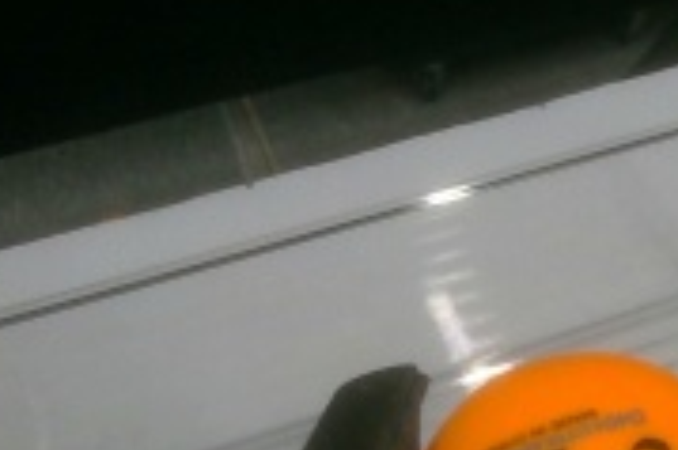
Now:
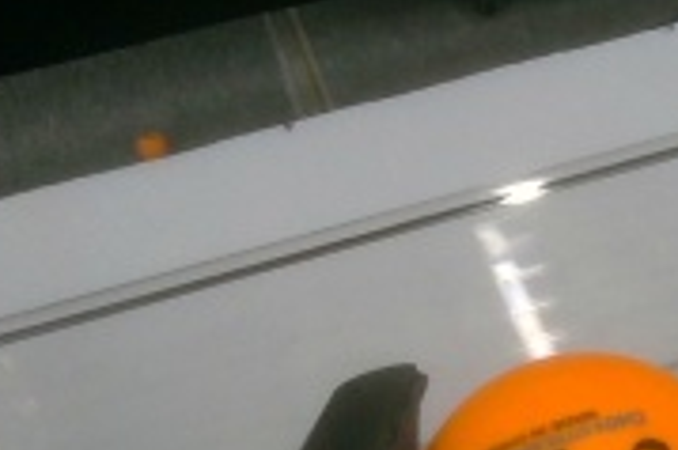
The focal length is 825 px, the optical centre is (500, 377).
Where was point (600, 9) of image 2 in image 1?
[531, 93]
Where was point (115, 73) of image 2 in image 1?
[79, 160]
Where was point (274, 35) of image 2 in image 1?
[230, 123]
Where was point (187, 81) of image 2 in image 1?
[148, 165]
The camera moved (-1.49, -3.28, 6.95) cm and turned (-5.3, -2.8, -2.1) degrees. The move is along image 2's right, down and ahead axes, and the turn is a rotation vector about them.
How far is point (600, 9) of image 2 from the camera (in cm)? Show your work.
Match in image 1: (531, 93)
Lens distortion: small
Without the rotation = (531, 93) rotated by (5.3, 2.8, 2.1) degrees = (586, 6)
Parallax in x = 586 − 600 = -14 px
Pixels from centre = 586 − 500 = 86 px
Depth = (focal length × move right − pixels from centre × move ahead) ÷ parallax = (825 × (-1.49) − 86 × 6.95) ÷ (-14) = (-1229.25 − 597.7) ÷ (-14) = -1826.95 ÷ (-14) = 130.5 cm
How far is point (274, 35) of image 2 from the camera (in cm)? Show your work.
Match in image 1: (230, 123)
Lens distortion: small
Without the rotation = (230, 123) rotated by (5.3, 2.8, 2.1) degrees = (277, 32)
Parallax in x = 277 − 274 = 3 px, too small to triangulate
Depth by eye ≈ 124.6 cm
